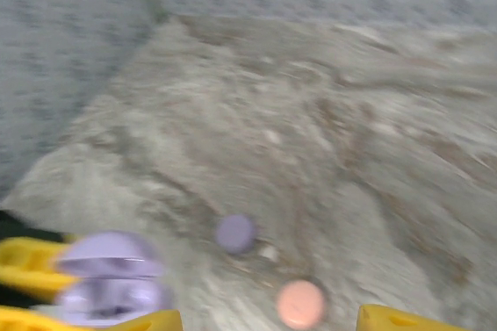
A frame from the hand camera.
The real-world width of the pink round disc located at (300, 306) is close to 5cm.
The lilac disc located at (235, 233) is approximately 5cm in width.
